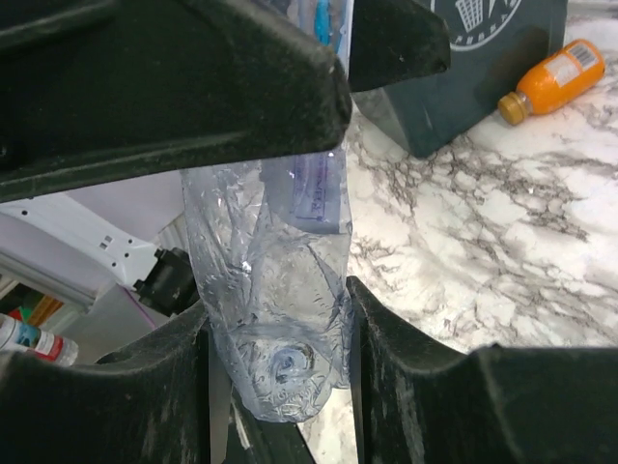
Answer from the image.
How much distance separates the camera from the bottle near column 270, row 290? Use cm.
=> Around 10.4 centimeters
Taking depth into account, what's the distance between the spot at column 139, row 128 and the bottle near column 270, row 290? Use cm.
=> Around 5.7 centimeters
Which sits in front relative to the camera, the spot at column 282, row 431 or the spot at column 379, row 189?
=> The spot at column 282, row 431
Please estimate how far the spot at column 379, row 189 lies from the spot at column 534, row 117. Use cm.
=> Around 23.5 centimeters
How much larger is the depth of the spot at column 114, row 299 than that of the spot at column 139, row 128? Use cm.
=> Around 70.3 centimeters
